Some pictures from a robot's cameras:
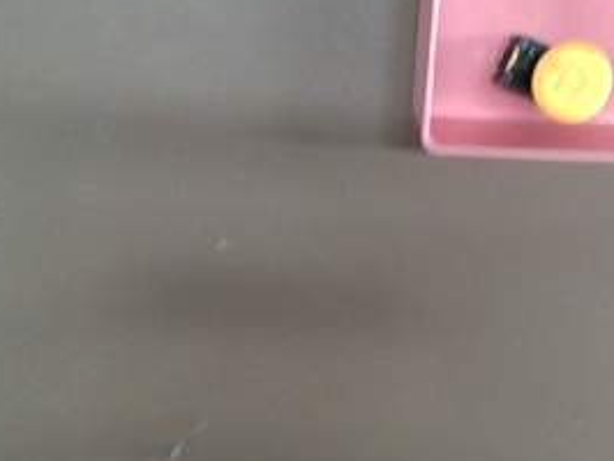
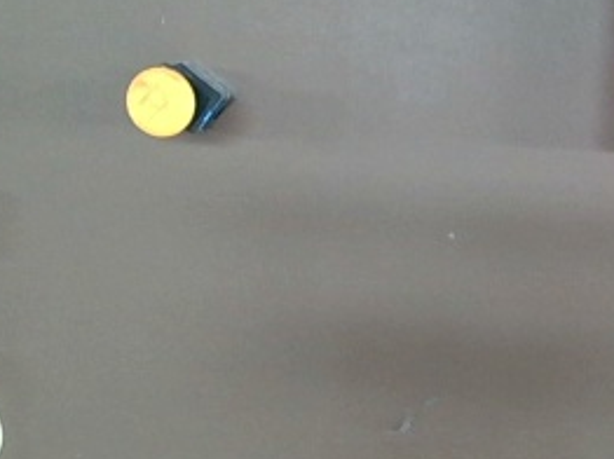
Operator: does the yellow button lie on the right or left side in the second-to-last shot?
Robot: Right
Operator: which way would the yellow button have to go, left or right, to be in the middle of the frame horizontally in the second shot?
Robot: Right
